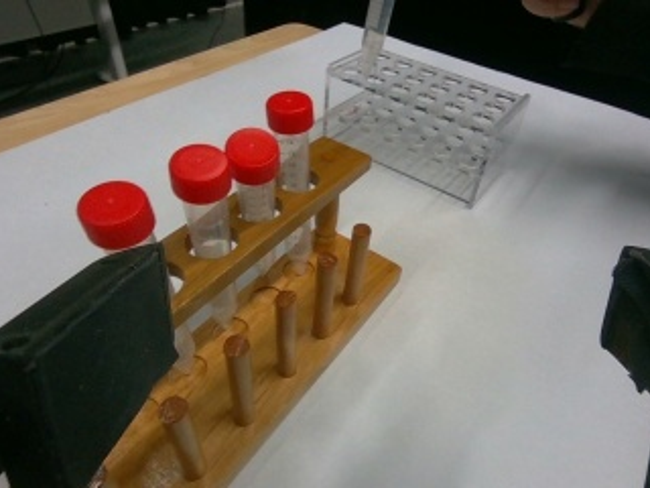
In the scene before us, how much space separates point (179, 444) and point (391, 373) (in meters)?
0.123

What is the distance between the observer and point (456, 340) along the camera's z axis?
26.4cm

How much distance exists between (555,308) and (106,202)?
0.270m

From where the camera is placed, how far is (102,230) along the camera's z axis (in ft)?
0.434

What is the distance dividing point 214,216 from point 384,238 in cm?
18.3

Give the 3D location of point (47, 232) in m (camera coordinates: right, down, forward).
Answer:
(-0.192, -0.008, 0.314)

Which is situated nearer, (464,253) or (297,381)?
(297,381)

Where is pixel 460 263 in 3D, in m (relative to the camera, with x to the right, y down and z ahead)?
(0.097, 0.014, 0.313)

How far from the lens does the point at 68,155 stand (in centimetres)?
38.4

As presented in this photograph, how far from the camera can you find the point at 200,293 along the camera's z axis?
17.4 centimetres

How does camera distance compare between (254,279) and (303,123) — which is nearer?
(303,123)

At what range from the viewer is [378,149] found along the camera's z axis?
0.401 meters

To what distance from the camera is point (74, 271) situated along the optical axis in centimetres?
29.0

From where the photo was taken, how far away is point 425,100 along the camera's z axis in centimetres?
35.1

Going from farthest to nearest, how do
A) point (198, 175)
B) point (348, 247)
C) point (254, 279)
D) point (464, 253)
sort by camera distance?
point (464, 253), point (348, 247), point (254, 279), point (198, 175)

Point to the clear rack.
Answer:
(429, 116)

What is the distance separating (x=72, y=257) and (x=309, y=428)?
19.6cm

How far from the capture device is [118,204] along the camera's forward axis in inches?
5.37
